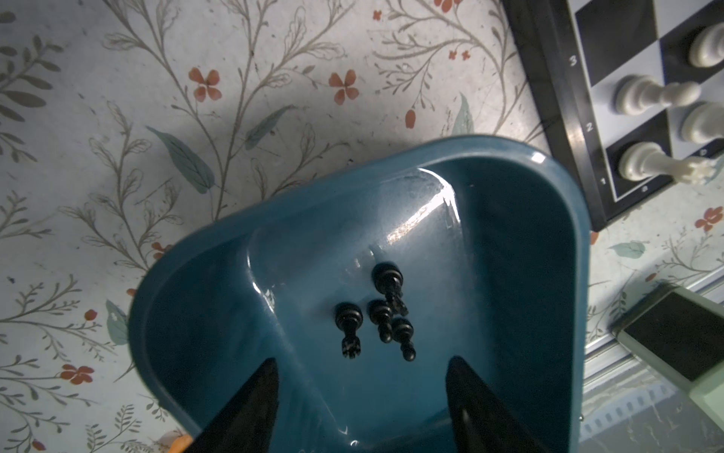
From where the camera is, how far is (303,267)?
0.151 metres

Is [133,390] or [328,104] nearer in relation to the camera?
[328,104]

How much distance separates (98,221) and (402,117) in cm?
16.4

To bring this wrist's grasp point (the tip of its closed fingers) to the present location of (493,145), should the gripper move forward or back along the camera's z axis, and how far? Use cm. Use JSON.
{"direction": "back", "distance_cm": 2.3}

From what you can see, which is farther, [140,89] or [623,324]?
[623,324]

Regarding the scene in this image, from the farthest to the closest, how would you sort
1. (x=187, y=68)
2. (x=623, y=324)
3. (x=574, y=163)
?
(x=623, y=324) → (x=574, y=163) → (x=187, y=68)

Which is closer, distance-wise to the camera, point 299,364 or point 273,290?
point 273,290

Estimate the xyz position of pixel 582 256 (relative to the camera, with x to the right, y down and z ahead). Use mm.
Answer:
(77, 10, 89)

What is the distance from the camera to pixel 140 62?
0.108 metres

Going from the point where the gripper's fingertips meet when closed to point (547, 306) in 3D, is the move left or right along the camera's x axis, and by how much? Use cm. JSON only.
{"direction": "right", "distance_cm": 8.4}

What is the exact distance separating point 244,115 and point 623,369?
1.150ft

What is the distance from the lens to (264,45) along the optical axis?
11.1 cm

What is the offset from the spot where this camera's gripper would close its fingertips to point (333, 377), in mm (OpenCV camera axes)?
(-20, 53, 94)

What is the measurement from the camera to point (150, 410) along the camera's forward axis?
184 mm

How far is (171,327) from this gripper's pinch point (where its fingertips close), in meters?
0.069

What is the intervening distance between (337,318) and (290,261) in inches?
1.80

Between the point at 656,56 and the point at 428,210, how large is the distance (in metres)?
0.119

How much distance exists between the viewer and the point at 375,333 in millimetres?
178

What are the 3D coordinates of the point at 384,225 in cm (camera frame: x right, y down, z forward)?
(1.3, -0.1, 14.7)

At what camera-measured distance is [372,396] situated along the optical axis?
0.661ft

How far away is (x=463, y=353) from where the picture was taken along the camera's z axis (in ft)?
0.640

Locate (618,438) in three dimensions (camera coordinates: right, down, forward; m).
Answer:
(0.271, 0.209, 0.268)

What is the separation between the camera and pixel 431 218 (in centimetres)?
14.8

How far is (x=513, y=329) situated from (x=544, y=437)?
72 mm

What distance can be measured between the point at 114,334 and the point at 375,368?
0.171 meters

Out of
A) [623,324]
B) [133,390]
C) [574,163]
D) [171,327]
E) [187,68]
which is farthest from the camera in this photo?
[623,324]

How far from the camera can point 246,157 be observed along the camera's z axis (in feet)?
0.419
